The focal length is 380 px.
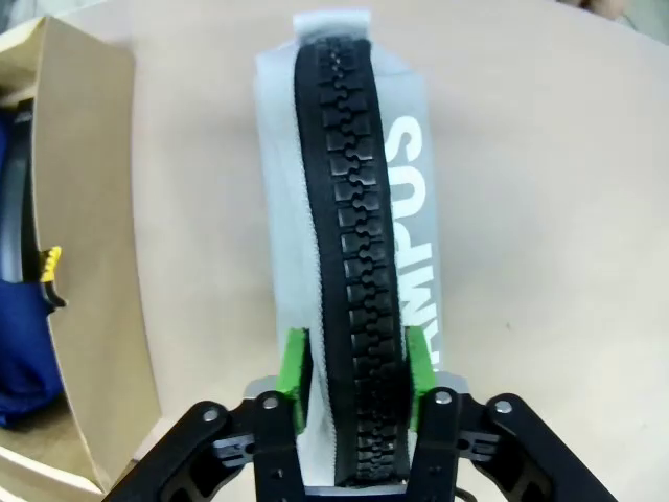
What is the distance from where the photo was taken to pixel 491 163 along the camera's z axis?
0.193m

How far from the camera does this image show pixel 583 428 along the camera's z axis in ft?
0.738

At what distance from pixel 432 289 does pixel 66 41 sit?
222mm

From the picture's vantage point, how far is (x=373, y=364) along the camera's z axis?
11.8cm

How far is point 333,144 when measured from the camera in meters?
0.113

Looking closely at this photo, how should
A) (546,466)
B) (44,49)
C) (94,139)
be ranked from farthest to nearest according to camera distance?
1. (94,139)
2. (44,49)
3. (546,466)

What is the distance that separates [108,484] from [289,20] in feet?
0.907

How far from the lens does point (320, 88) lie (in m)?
0.114

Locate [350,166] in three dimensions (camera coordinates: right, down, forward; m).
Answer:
(0.005, -0.028, 0.113)

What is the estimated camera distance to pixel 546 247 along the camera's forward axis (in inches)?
7.88

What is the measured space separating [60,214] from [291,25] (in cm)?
15.4

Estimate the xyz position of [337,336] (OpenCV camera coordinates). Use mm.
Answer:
(1, 24, 119)

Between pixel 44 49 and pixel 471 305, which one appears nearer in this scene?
pixel 44 49

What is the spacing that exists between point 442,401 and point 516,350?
14.3cm

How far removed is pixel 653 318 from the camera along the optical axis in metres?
0.206

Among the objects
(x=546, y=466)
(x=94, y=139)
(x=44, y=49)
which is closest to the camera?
(x=546, y=466)

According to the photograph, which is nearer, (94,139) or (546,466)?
(546,466)

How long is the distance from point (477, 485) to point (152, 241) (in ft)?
0.928

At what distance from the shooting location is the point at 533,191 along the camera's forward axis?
7.65 inches

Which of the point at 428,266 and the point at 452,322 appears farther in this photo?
the point at 452,322

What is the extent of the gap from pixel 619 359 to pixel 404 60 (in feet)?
0.813

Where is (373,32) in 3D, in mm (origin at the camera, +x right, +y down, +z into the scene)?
(21, -123, 181)

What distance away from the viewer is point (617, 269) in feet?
0.659
